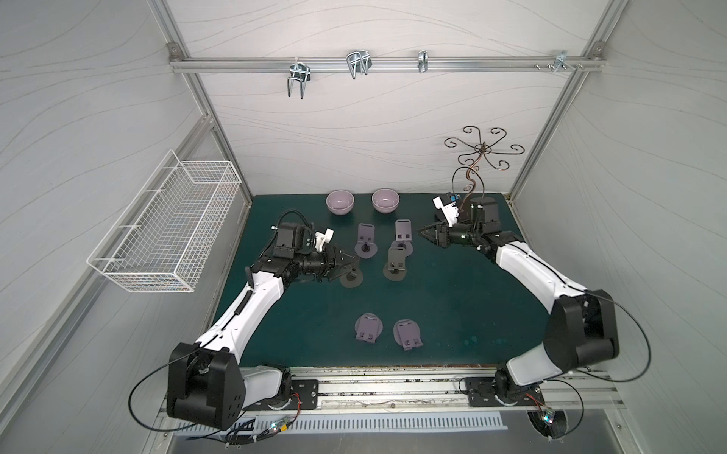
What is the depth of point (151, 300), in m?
0.70
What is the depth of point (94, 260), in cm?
56.4
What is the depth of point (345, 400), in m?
0.74
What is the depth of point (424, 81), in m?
0.89
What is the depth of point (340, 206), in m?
1.17
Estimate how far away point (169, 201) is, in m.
0.74
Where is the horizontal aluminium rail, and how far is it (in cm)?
(174, 62), 77.9 cm
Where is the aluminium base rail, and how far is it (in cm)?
(344, 391), 76.4 cm
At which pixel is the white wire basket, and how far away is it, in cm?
(168, 239), 69.7 cm
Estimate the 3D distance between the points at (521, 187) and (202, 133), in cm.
124.3
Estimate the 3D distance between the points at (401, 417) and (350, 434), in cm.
13.7
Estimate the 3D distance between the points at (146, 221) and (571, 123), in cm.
127.4
